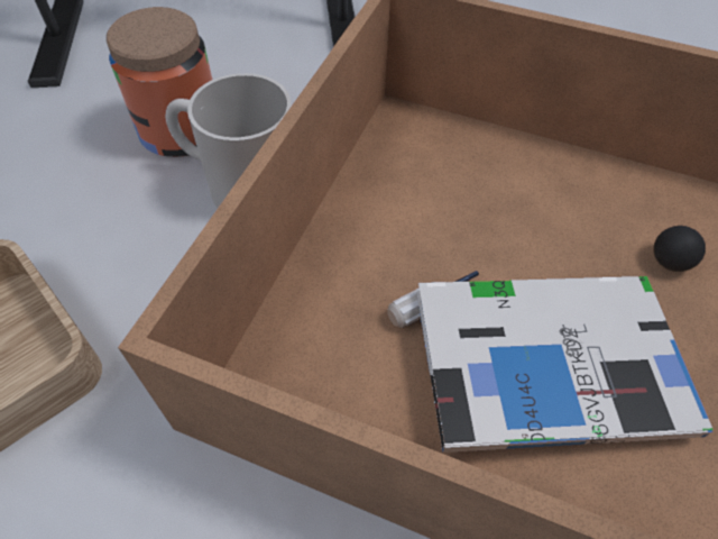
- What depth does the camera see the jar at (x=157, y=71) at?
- approximately 484 millimeters
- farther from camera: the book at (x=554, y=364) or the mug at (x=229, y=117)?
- the mug
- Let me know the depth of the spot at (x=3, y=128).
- approximately 582 millimeters
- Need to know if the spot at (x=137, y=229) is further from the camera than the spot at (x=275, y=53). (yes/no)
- no
